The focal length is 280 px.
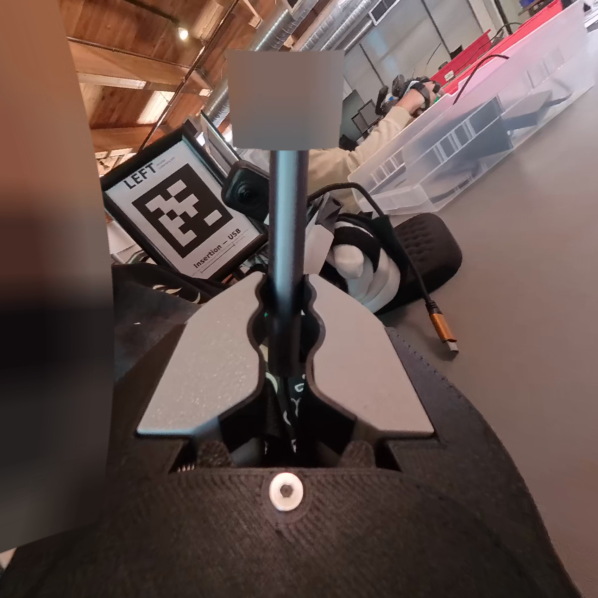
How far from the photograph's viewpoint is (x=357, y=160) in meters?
0.83

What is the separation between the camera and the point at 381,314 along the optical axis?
291 mm

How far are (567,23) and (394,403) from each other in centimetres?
55.5

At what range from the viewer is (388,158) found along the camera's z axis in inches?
22.10

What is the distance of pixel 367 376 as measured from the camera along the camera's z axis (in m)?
0.08

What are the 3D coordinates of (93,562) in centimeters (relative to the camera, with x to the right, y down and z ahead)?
(-3.0, 3.9, 4.1)

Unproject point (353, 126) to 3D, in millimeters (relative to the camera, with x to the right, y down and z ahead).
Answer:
(907, -2933, 4861)

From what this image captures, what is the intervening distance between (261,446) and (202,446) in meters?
0.12

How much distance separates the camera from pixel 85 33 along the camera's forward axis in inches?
110.26

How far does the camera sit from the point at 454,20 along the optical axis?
194.12 inches

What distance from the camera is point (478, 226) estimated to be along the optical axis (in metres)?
0.30

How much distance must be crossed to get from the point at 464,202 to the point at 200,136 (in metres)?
5.25

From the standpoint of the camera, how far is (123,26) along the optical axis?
9.937 feet

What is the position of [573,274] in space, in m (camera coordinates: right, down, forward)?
(0.171, -0.015, 0.186)

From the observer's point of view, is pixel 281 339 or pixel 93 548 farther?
pixel 281 339

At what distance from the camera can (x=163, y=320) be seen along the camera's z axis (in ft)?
1.00

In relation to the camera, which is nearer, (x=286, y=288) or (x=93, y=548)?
(x=93, y=548)

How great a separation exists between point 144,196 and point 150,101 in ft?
17.16

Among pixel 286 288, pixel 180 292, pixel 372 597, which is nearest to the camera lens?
pixel 372 597

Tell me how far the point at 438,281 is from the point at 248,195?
7.61 inches

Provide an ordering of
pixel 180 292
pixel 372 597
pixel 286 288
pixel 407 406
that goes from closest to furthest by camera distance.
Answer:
pixel 372 597 < pixel 407 406 < pixel 286 288 < pixel 180 292

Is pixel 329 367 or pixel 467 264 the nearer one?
pixel 329 367

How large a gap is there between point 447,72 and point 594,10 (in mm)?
891
